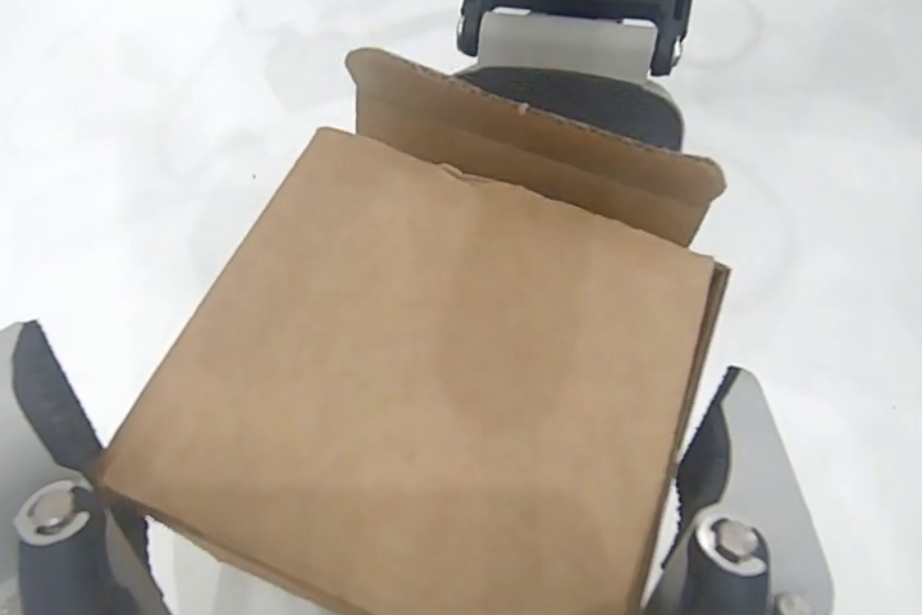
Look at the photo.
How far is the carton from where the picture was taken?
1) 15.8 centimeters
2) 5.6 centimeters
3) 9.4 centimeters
3) 9.4 centimeters

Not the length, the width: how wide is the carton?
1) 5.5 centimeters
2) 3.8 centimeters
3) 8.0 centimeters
3) 8.0 centimeters

